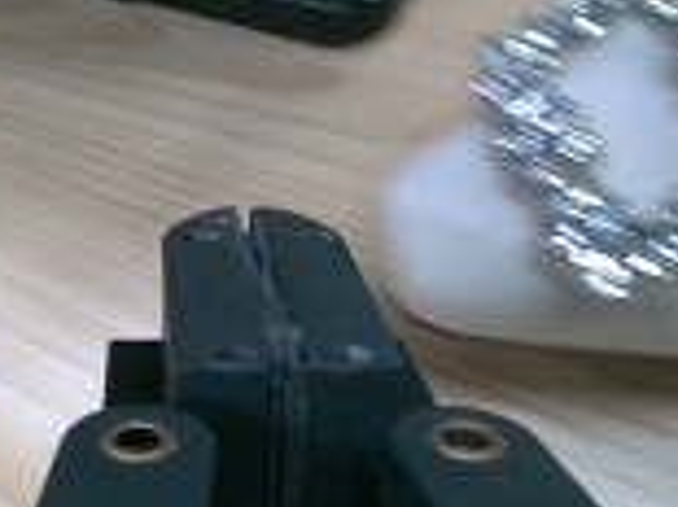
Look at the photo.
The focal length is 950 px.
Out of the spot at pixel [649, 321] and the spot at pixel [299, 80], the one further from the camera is the spot at pixel [299, 80].
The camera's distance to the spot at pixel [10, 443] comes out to one hundred eighty-one millimetres.
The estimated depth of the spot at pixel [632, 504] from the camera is one hundred sixty-three millimetres.
